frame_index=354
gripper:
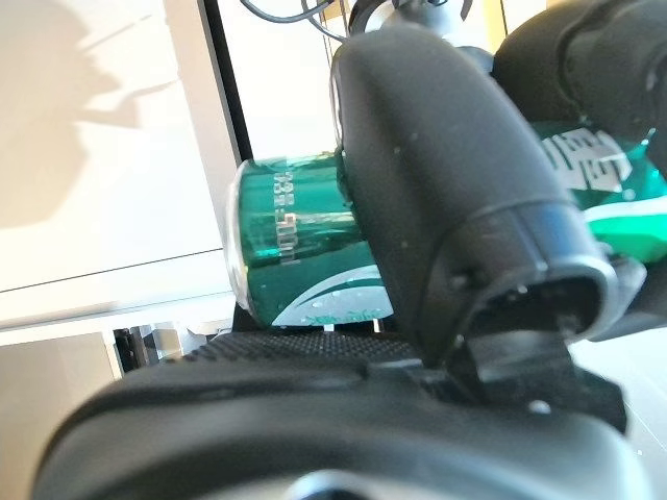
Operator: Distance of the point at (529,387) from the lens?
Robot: around 0.052 meters
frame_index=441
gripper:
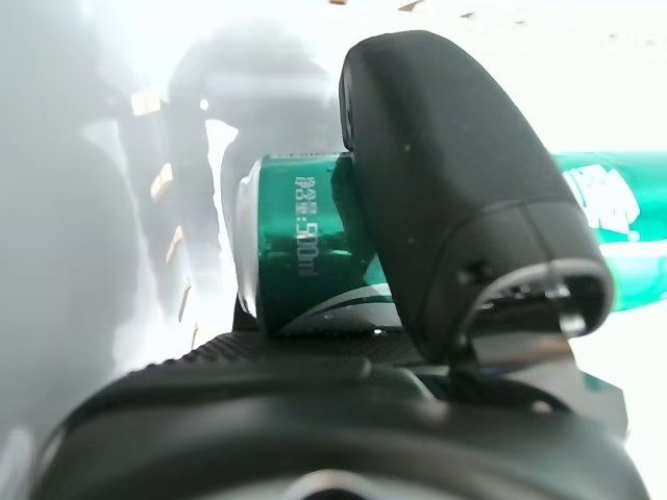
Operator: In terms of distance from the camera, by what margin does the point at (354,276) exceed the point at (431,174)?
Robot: around 0.023 meters
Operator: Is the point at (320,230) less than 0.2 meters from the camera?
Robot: yes
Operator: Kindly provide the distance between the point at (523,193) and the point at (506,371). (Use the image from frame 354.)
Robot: around 0.029 meters
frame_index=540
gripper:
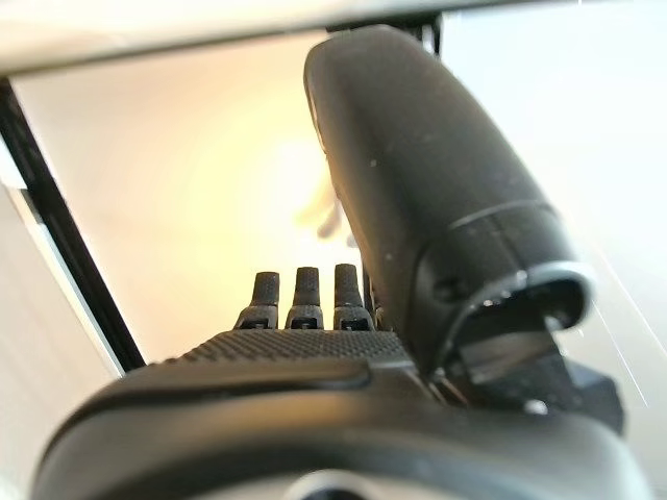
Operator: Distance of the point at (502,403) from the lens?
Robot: around 0.049 meters
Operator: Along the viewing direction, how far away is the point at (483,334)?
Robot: around 0.053 meters
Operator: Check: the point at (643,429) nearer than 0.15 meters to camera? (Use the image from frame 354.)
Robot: no
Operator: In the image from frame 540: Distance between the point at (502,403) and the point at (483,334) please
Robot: around 0.010 meters
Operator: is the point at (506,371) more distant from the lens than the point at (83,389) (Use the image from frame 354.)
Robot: no
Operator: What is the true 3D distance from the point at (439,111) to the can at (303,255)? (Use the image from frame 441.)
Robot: around 0.042 meters
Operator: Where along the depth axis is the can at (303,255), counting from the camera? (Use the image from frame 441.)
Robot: around 0.076 meters
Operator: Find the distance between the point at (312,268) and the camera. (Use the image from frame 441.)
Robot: around 0.077 meters
